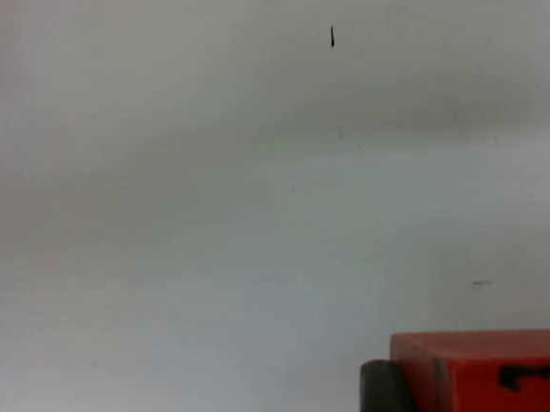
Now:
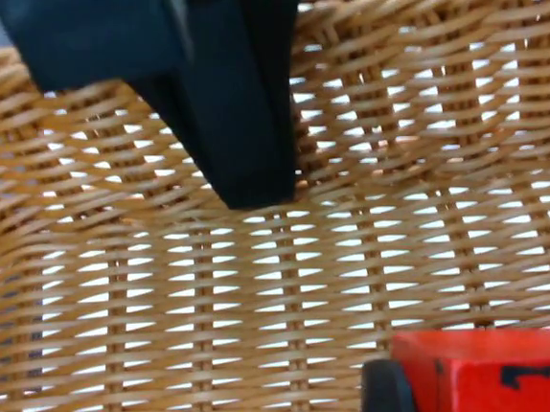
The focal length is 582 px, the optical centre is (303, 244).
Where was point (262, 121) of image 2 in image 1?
out of view
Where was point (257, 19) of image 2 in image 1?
out of view
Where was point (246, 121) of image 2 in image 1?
out of view
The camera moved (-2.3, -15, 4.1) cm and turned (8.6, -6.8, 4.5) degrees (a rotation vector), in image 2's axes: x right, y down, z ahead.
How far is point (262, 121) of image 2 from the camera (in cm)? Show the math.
Match in image 1: out of view, so can't triangulate
Depth ≈ 14.4 cm
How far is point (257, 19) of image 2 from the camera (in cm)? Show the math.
Match in image 1: out of view, so can't triangulate
Depth ≈ 12.5 cm
